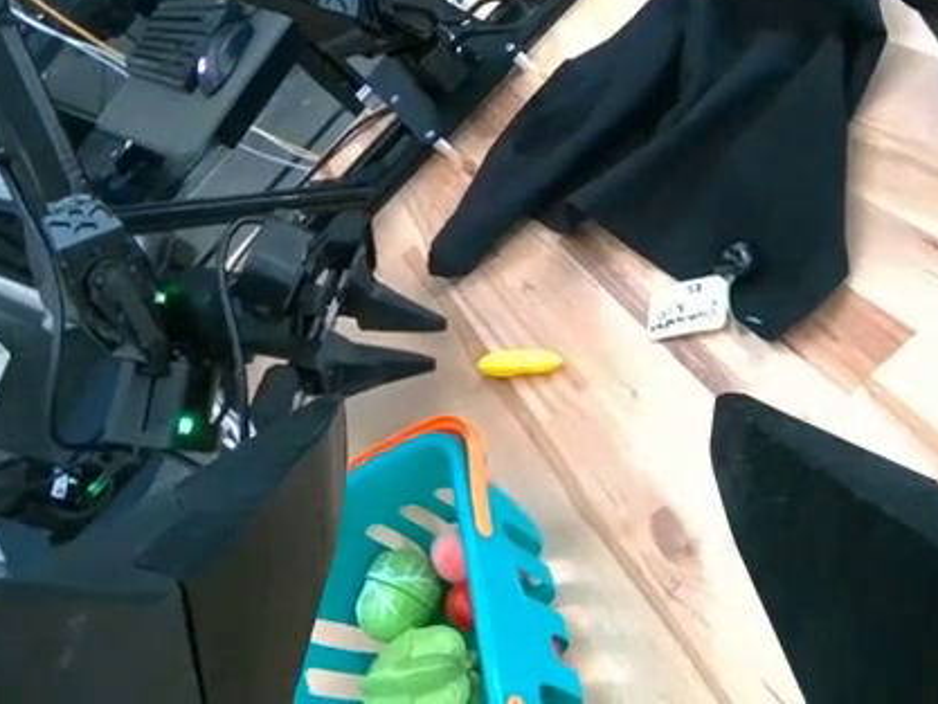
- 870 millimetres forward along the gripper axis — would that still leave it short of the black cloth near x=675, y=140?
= no
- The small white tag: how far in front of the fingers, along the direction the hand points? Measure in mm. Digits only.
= 305
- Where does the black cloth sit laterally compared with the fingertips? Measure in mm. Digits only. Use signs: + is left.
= -119
